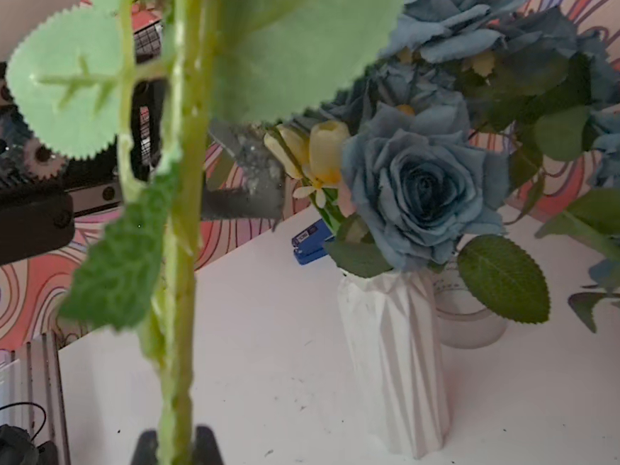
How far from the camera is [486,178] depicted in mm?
297

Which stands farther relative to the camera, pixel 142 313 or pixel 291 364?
pixel 291 364

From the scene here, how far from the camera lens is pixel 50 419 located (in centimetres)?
63.3

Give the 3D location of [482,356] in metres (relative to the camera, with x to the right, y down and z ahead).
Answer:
(0.184, 0.129, 0.632)

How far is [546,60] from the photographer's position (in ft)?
0.989

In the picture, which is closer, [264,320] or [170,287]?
[170,287]

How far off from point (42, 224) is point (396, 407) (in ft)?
1.337

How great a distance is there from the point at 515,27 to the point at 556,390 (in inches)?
15.84

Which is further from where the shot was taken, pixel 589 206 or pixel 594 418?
pixel 594 418

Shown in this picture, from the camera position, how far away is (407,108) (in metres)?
0.302

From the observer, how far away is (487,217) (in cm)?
29.5

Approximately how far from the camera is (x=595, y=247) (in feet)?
0.790

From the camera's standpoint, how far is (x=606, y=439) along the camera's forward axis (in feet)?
1.823

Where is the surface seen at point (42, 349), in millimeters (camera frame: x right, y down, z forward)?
(-445, 187, 731)

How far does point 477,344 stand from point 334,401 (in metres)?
0.176

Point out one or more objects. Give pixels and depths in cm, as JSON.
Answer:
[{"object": "white faceted vase", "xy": [401, 348], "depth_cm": 46.0}]

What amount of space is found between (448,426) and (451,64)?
38.2 cm

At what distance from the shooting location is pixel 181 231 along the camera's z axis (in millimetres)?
82
